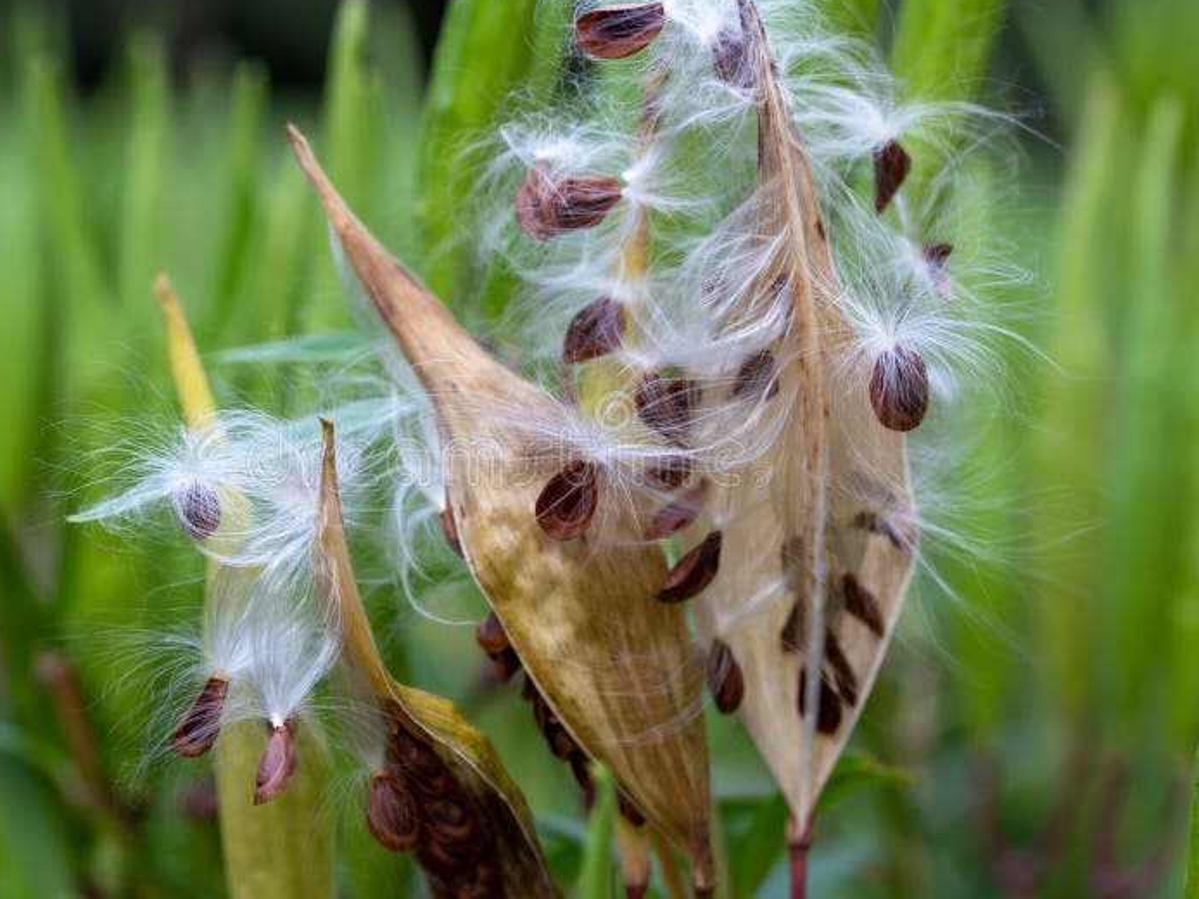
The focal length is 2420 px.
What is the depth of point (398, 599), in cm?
27.7
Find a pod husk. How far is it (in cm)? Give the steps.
Location: (548, 578)
Edge pixels: (289, 127), (709, 884)
Apparent span = √((709 − 289)² + (884 − 127)²) = 866 px
Real span ≈ 8.5 cm
Distance = focal length × real span / apparent span = 2420 × 8.5 / 866 = 23.8 cm
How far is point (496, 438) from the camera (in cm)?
23.6
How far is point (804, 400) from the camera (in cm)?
23.7
